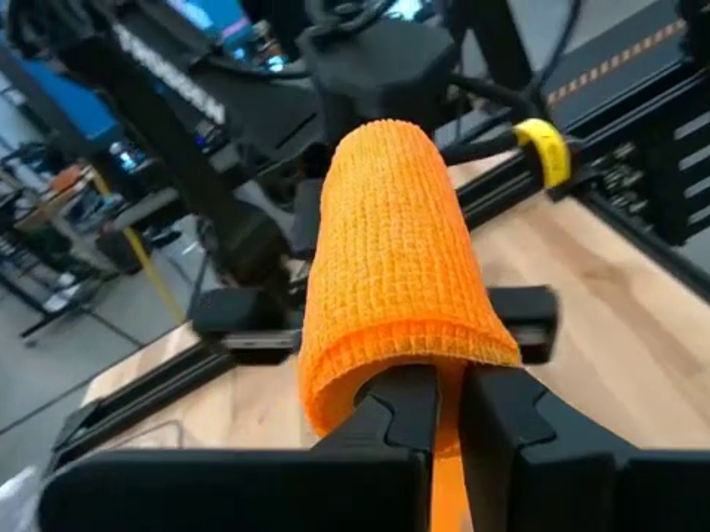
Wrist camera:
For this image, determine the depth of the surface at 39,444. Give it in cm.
284.5cm
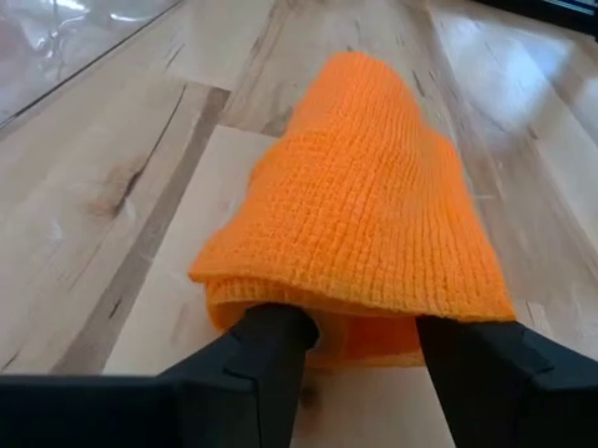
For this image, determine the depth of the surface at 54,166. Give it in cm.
15.0cm
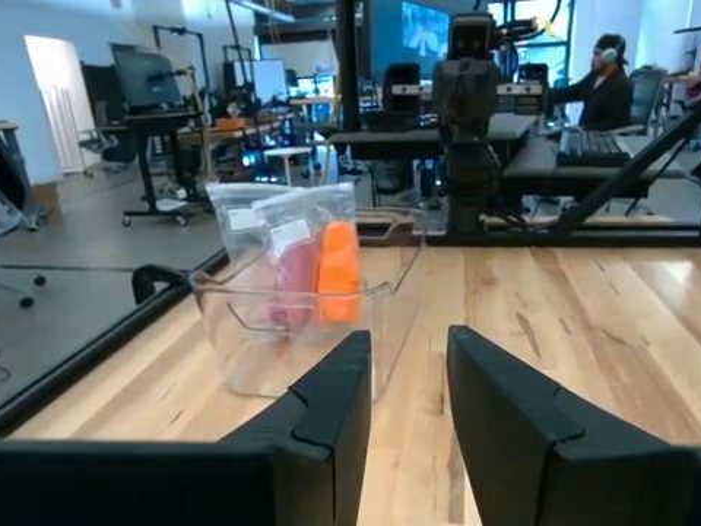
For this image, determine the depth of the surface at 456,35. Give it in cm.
55.5cm
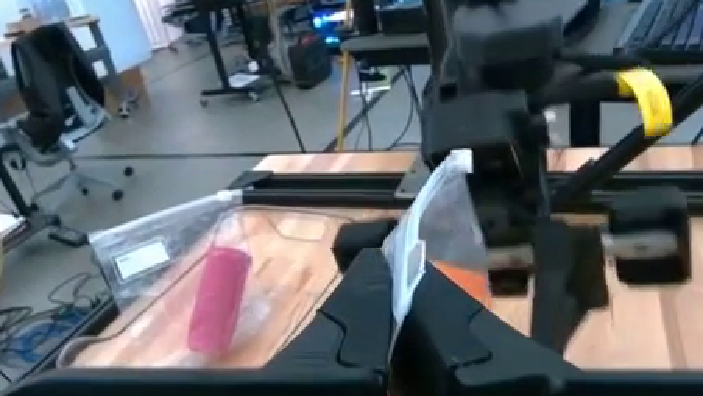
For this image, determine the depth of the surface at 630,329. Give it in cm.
46.3cm
